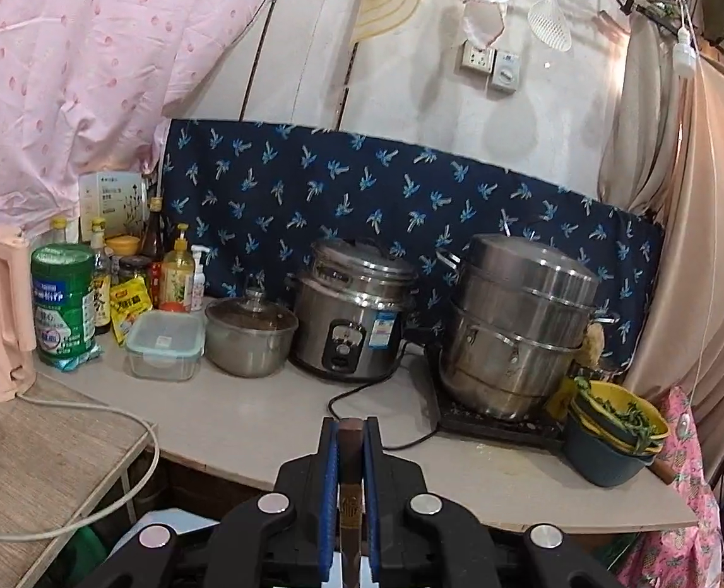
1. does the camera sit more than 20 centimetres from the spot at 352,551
no
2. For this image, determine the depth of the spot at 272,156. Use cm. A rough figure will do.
94 centimetres
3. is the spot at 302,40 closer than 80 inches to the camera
yes
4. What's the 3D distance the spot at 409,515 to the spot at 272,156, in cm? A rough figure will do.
99 centimetres
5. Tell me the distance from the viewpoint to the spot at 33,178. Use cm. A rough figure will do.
51 centimetres
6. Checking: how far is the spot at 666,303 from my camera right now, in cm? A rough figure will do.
82 centimetres
